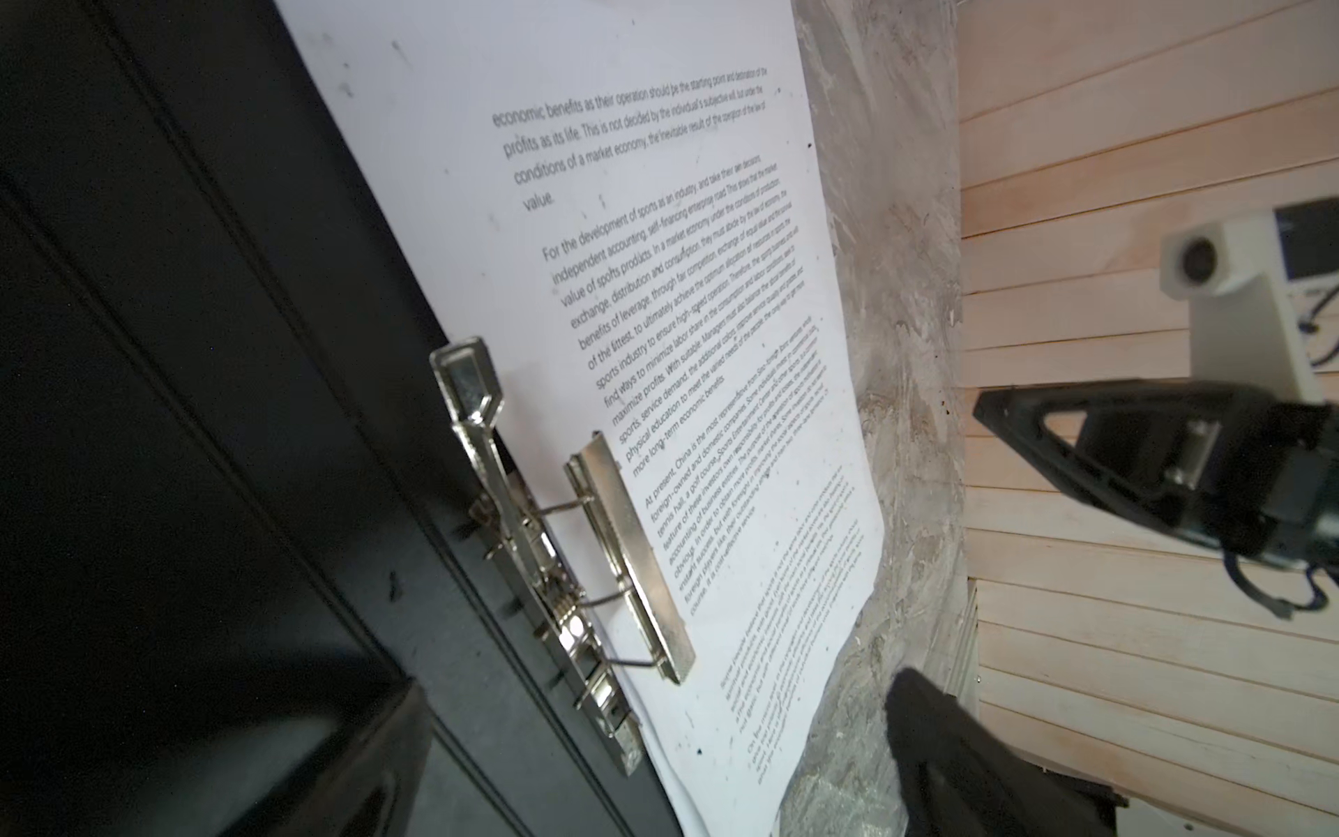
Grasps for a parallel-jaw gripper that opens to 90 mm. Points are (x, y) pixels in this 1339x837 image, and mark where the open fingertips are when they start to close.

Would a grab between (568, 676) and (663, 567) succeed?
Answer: Yes

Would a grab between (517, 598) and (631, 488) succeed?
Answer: Yes

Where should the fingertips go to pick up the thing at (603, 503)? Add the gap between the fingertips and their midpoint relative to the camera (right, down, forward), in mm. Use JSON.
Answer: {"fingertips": [[534, 404], [641, 670]], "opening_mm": 83, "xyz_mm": [-17, 31, 125]}

